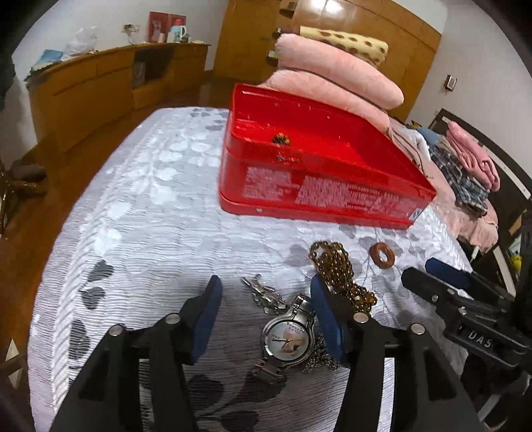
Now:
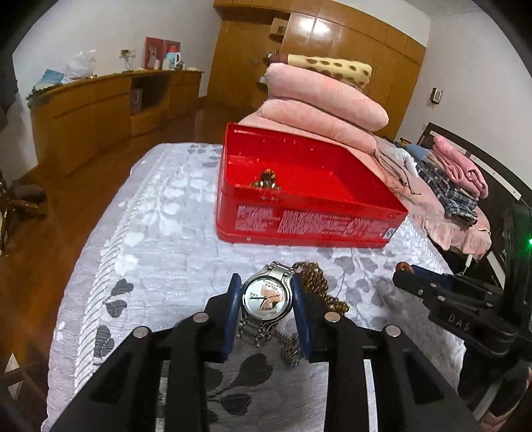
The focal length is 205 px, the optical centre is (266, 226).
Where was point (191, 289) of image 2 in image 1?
[184, 273]
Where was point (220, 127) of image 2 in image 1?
[227, 99]
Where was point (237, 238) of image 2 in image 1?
[245, 209]
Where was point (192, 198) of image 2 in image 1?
[192, 162]
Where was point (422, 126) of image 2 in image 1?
[434, 111]
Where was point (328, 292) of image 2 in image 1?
[354, 280]
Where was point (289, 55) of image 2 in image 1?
[302, 27]
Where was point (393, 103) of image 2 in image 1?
[406, 86]
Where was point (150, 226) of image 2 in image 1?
[140, 194]
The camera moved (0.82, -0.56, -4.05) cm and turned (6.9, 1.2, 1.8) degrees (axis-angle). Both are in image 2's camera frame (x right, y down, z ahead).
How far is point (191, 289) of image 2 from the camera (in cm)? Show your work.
Match in image 1: (184, 273)
Lens distortion: too large to triangulate
Estimated depth ≈ 16.0 cm
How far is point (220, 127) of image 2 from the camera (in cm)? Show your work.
Match in image 1: (227, 99)
Lens distortion: too large to triangulate
Estimated depth ≈ 206.3 cm
